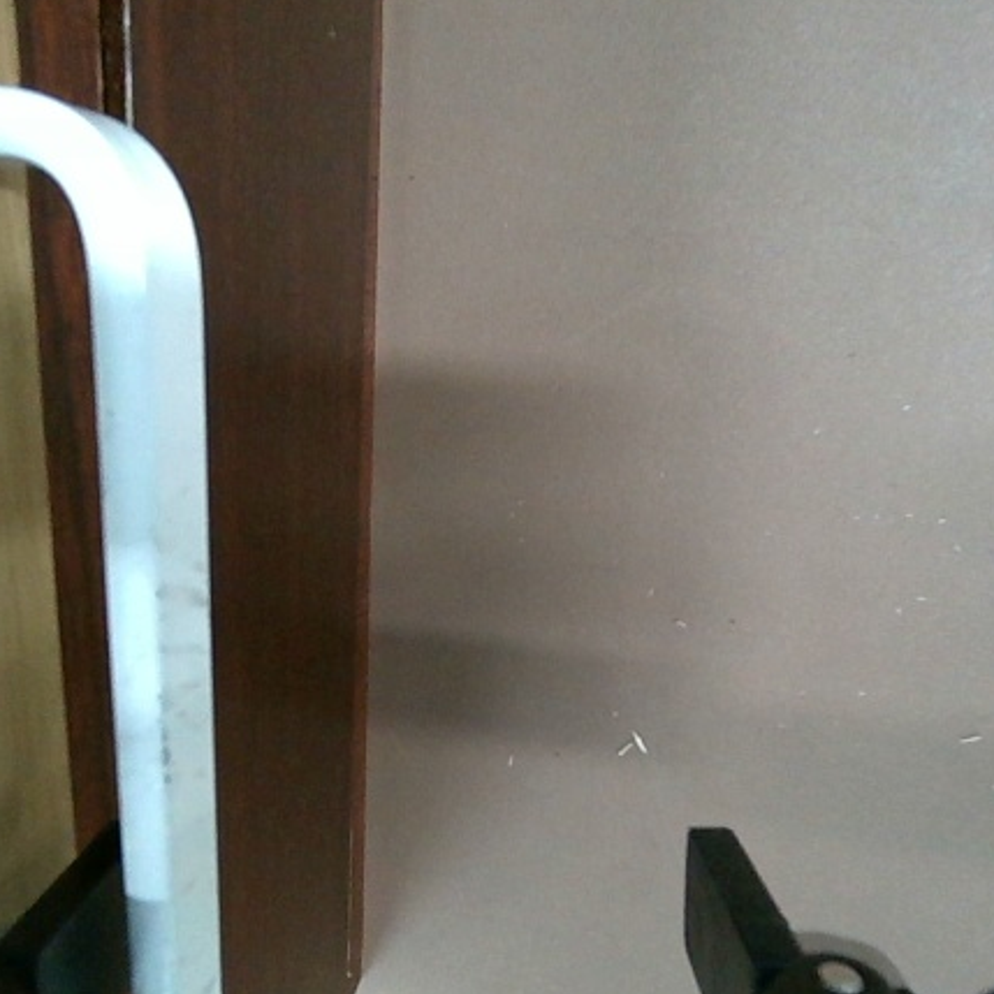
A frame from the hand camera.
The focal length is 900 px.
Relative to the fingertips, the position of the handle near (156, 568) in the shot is higher.
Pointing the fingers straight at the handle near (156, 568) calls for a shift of 3 cm left and 6 cm up.
